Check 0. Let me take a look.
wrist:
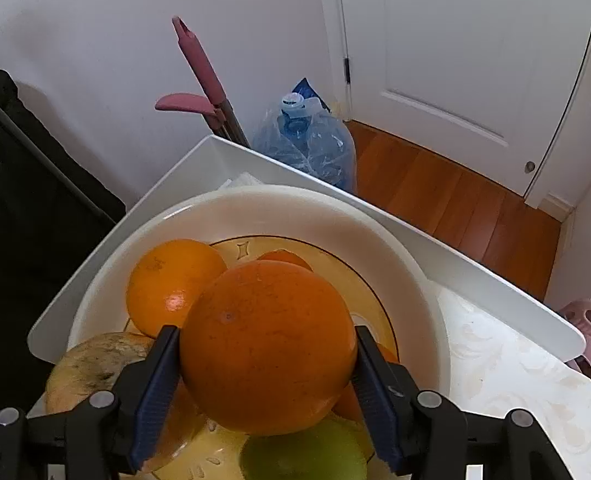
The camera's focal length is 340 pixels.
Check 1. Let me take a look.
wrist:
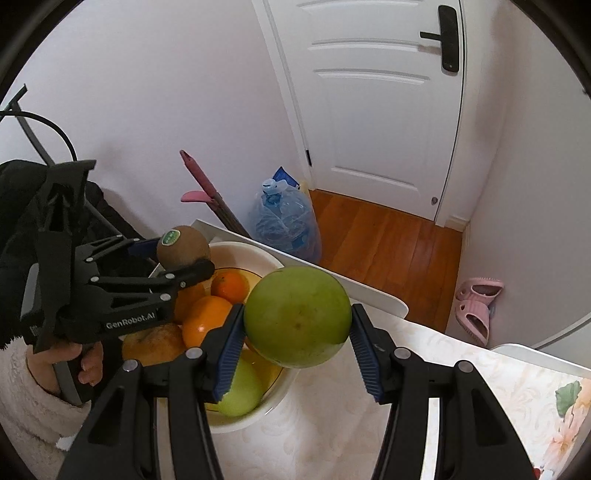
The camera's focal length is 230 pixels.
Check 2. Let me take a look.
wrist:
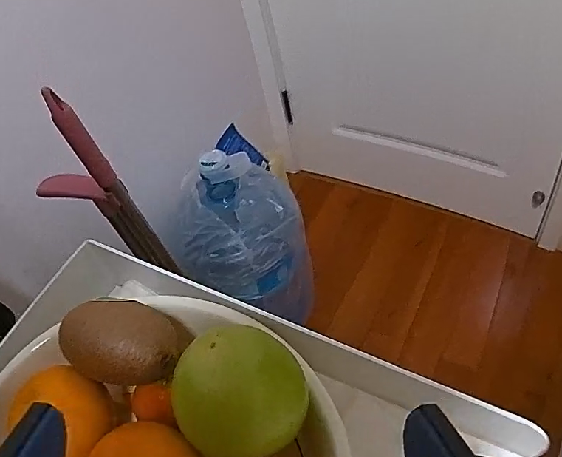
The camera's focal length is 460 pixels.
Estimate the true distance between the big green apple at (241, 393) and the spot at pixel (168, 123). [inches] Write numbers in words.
Thirty-four inches.
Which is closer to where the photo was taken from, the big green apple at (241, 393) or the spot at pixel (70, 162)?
The big green apple at (241, 393).
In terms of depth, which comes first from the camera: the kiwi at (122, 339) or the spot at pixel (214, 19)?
The kiwi at (122, 339).
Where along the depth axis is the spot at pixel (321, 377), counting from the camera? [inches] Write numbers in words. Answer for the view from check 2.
Eight inches.
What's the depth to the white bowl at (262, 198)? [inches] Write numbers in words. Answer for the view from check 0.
Seven inches.
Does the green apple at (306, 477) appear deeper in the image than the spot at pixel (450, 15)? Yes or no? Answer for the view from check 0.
No.
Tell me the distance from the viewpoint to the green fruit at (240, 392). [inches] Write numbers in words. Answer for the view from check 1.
Six inches.
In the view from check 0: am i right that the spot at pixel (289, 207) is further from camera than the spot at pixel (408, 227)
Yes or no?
Yes.
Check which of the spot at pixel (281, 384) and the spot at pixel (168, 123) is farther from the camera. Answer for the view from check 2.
The spot at pixel (168, 123).
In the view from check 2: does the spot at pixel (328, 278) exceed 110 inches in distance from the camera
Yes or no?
No.
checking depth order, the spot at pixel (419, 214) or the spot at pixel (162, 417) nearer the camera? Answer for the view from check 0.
The spot at pixel (162, 417).
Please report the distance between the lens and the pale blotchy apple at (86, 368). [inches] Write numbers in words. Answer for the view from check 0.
Five inches.
